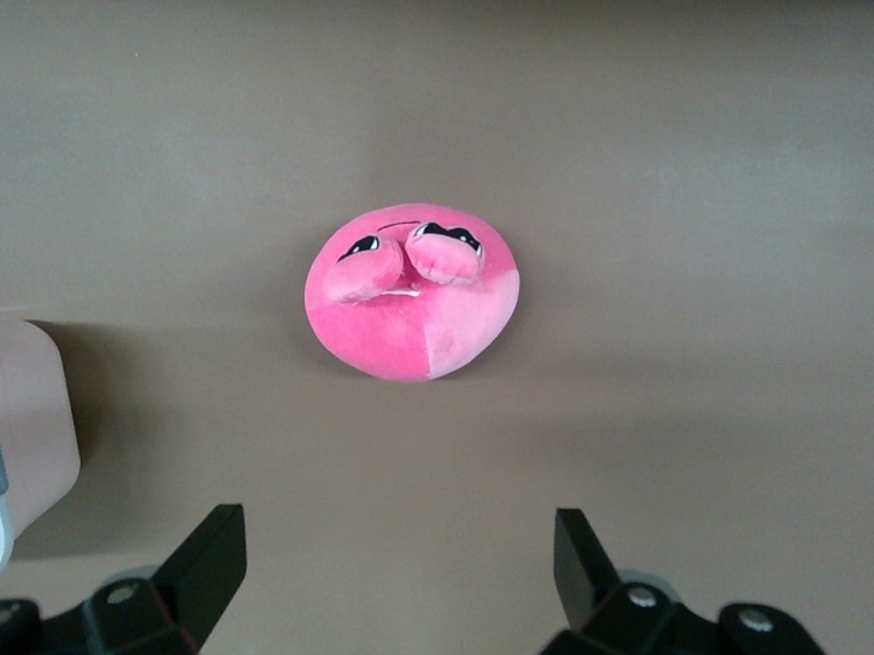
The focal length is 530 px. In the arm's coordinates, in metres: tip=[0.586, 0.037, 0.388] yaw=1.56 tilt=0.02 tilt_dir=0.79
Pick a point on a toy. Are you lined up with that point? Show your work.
Toy: pixel (413, 294)
Going straight down, the gripper lands at: (419, 362)
Error right in the picture ≈ -0.004 m
Error up in the picture ≈ 0.056 m
Picture right, in the arm's axes = (cos(yaw), sin(yaw)) = (cos(1.56), sin(1.56)) = (0.011, 1.000)
Picture up, in the arm's axes = (-sin(yaw), cos(yaw)) = (-1.000, 0.011)
Move = error right × picture right + error up × picture up = -0.004 × (0.011, 1.000) + 0.056 × (-1.000, 0.011) = (-0.056, -0.003) m
Goal = tip + move = (0.586, 0.037) + (-0.056, -0.003) = (0.530, 0.034) m
Length of the move = √((-0.056)² + (-0.003)²) = 0.056 m
Lined up (within 0.02 m)? 0.056 ≥ 0.02, so no
